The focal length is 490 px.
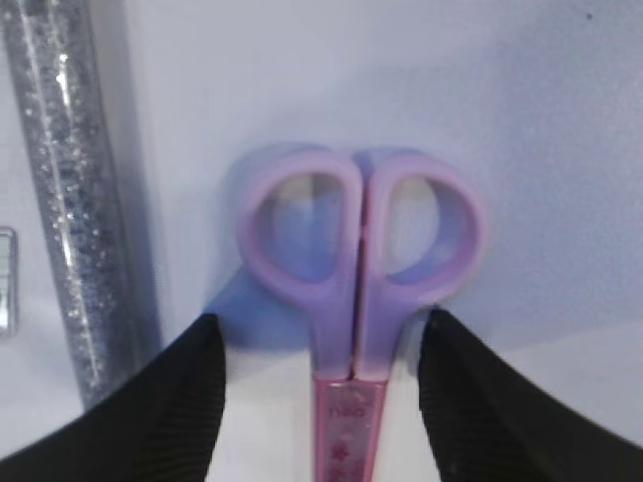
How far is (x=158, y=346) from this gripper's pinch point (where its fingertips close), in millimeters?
40

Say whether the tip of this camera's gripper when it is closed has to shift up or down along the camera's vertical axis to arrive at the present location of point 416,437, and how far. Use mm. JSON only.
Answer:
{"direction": "down", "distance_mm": 33}

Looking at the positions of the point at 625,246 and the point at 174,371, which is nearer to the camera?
the point at 174,371

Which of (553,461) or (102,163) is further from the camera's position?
(102,163)

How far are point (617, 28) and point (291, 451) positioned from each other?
126mm

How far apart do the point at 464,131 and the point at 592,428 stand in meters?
0.058

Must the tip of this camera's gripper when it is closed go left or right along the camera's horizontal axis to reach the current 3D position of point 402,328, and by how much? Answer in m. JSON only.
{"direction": "right", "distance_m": 0.020}

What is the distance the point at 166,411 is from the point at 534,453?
0.055 meters

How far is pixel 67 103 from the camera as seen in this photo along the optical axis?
8.9cm

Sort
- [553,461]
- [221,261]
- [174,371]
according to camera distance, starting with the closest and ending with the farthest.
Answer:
[553,461]
[174,371]
[221,261]

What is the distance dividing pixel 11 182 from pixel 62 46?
0.035 metres

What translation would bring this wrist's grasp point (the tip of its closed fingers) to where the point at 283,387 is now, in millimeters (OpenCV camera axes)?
(-9, 17, 6)

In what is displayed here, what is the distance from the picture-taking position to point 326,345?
11.4 centimetres

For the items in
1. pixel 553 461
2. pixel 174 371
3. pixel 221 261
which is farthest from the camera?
pixel 221 261

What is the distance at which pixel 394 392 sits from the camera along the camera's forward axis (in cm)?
12.8

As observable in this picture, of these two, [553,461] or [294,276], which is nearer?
[553,461]

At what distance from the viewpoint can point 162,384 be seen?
0.086m

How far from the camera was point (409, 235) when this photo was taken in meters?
0.111

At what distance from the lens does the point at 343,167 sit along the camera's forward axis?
102 mm

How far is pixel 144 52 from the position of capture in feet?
0.312

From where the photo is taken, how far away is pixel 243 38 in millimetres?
95

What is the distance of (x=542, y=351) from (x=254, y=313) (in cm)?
7.2

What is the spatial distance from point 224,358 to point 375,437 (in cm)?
4.4

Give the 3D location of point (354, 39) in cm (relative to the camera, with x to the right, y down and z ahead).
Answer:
(0.6, -3.5, 9.5)

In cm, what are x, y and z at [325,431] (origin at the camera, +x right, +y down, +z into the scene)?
(0.0, 5.2, 12.4)

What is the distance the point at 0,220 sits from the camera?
4.24 inches

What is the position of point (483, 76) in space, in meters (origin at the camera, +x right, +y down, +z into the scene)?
(0.032, -0.029, 0.098)
